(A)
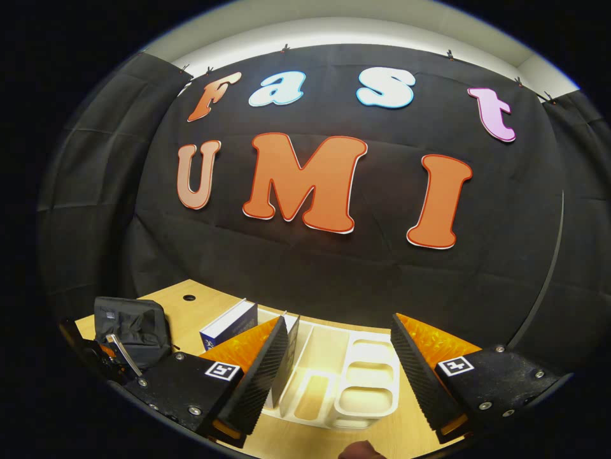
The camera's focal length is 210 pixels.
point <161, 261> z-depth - 88.7 centimeters
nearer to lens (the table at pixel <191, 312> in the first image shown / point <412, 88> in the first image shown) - point <412, 88> in the first image shown
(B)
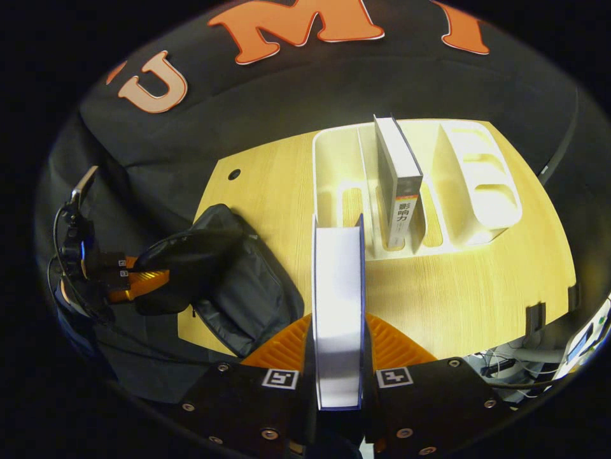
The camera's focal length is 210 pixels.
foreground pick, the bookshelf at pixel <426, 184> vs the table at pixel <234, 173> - the bookshelf
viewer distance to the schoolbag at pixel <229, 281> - 45.9 centimeters
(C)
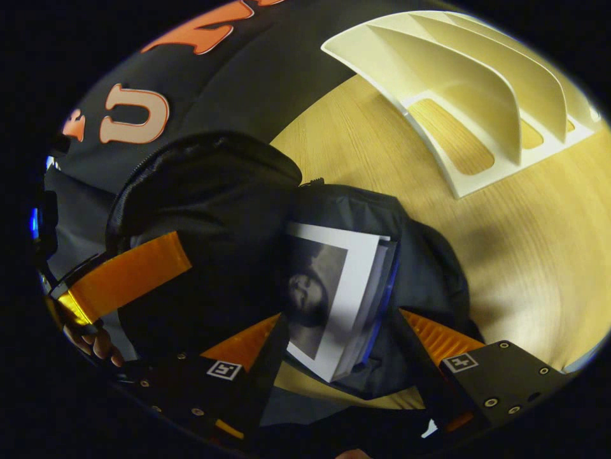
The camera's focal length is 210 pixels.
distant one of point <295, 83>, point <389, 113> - point <295, 83>
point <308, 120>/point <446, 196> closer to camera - point <446, 196>
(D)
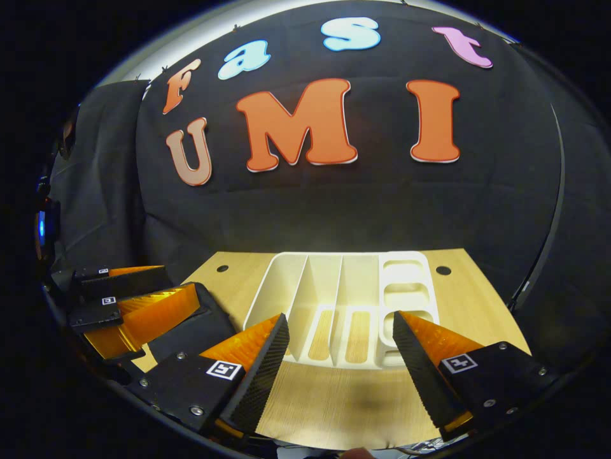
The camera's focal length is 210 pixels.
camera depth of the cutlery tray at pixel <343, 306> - 47.1 centimeters
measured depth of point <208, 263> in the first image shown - 76.9 centimeters
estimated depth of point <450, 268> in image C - 13.9 centimeters
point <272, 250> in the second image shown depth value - 47.8 centimeters
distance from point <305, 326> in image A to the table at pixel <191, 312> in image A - 47.3 centimeters
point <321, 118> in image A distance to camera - 52.8 centimeters
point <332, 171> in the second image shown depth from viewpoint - 43.1 centimeters
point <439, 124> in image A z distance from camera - 42.5 centimeters
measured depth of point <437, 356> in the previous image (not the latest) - 6.6 centimeters
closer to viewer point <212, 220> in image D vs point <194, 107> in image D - point <194, 107> in image D
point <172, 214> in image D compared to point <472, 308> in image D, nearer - point <472, 308> in image D
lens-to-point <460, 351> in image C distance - 6.3 centimeters
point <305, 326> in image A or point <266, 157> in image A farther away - point <266, 157> in image A
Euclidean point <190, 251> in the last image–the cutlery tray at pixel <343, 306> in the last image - 89.5 centimeters
